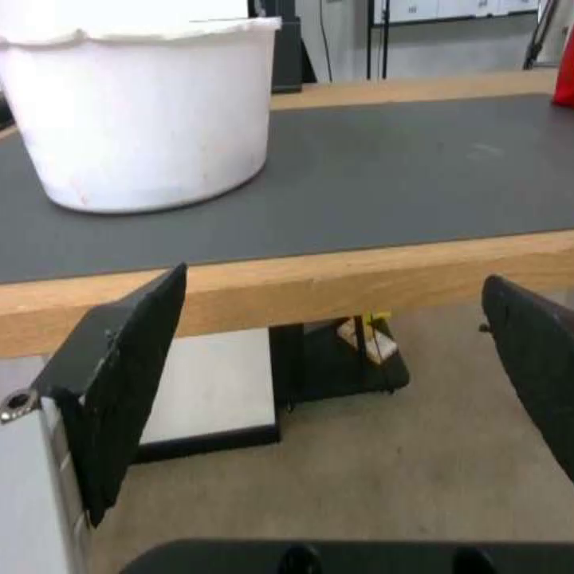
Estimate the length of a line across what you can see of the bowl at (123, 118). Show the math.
Actual span ~ 18.3 cm
Opposite edges: (17, 124), (268, 111)
Apparent span = sqrt((268 - 17)**2 + (124 - 111)**2) = 251 px
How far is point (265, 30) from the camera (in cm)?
28.9
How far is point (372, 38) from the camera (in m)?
2.873
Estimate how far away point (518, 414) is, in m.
1.272
